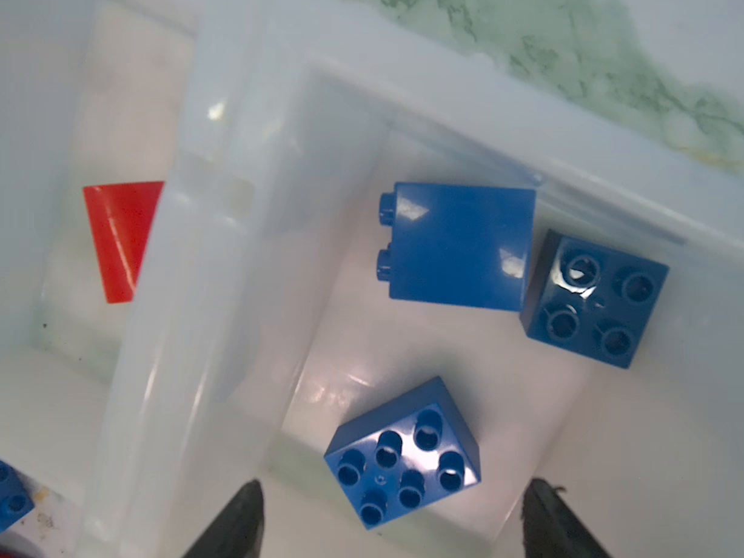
Operator: Pick the item nearer the photo's left edge: the blue lego @ x=458, y=252 or the small red block @ x=122, y=207?
Robot: the small red block
Operator: For a narrow frame that holds only half the photo, left or right, which half should go in so the blue brick @ x=595, y=287 is included?
Robot: right
Operator: Pushing the small red block @ x=122, y=207 rightward: does that bring it nearer the image centre?
Robot: yes
Operator: If a detector's box slid from the blue brick @ x=595, y=287 onto the blue lego @ x=458, y=252 by mistake, did it slide left or right?
Robot: left
